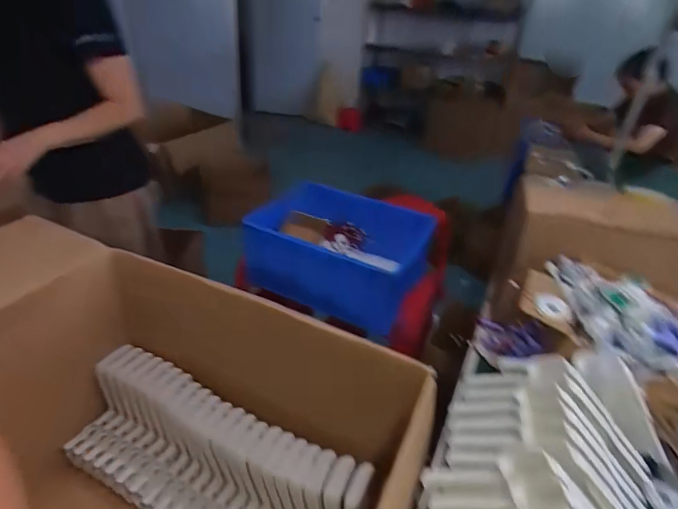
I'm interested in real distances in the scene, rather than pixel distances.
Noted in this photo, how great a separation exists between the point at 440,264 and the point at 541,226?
113.1 cm

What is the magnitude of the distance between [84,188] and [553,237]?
108.7 centimetres

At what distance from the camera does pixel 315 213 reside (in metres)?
1.515

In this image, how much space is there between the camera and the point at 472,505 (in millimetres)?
506

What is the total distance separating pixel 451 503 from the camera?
1.717ft

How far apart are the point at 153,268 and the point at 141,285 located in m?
0.046

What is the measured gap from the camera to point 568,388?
1.904 ft

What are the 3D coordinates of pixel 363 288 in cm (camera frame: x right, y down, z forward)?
(7.6, 10.7, 130.6)

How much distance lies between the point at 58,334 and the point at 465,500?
0.706 m

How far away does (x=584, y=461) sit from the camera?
1.637 ft

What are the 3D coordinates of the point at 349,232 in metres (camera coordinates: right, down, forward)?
(0.037, -0.081, 1.515)

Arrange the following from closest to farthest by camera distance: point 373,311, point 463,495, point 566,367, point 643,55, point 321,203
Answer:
1. point 463,495
2. point 566,367
3. point 373,311
4. point 321,203
5. point 643,55

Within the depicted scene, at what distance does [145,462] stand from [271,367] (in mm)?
338

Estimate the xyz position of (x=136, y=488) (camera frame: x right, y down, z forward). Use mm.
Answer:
(-400, 463, 823)

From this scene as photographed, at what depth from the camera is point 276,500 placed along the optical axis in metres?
0.798

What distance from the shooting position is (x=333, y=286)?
135.5cm

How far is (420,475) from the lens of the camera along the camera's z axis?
0.567 meters

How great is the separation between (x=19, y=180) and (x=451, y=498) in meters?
1.220

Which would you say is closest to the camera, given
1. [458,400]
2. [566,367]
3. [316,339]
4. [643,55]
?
[566,367]

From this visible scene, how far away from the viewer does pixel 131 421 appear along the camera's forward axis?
91.3 centimetres

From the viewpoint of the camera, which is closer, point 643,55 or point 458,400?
point 458,400

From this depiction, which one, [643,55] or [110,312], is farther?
[643,55]

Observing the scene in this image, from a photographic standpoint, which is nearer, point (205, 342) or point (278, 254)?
point (205, 342)
